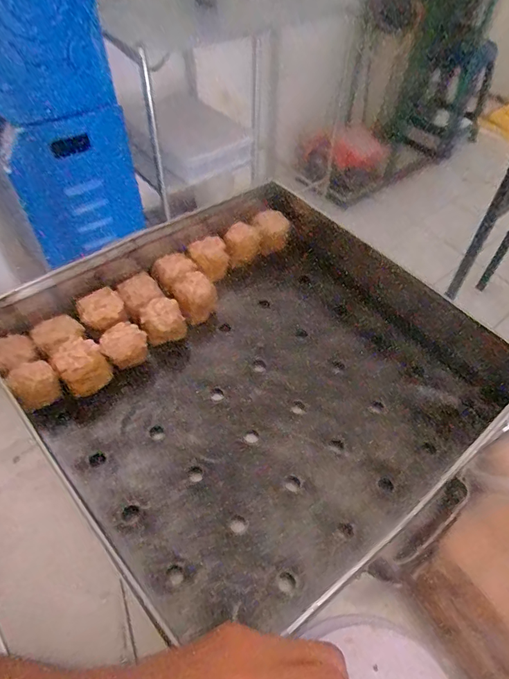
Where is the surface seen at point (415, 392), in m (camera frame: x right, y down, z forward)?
(0.182, 0.061, 0.476)

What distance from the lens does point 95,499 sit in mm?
379

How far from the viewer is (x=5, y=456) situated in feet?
1.396

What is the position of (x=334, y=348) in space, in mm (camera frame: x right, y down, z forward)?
(96, 13, 516)

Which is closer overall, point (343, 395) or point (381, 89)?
point (343, 395)

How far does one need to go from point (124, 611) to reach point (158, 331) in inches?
10.61

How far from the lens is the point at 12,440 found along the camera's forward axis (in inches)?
17.14

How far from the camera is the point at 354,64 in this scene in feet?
7.262

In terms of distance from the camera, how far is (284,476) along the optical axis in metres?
0.412

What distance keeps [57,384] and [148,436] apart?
0.326 ft

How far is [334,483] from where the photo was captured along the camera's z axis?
403mm

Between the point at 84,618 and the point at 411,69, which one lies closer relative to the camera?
the point at 84,618

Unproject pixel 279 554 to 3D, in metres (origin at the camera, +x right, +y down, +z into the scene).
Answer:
(0.022, 0.191, 0.363)

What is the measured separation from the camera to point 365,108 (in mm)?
2371

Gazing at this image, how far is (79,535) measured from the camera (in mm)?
376

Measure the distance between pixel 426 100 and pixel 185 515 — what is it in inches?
106.77

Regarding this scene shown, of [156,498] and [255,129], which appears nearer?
[156,498]

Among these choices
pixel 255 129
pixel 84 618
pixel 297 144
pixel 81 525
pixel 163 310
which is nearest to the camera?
pixel 84 618

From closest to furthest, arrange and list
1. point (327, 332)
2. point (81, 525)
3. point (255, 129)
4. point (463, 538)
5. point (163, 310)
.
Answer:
1. point (463, 538)
2. point (81, 525)
3. point (163, 310)
4. point (327, 332)
5. point (255, 129)

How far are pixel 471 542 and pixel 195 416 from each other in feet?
0.931

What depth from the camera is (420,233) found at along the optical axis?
217.9 centimetres

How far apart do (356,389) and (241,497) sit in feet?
0.582

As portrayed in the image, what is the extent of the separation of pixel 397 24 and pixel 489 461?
2.484 m
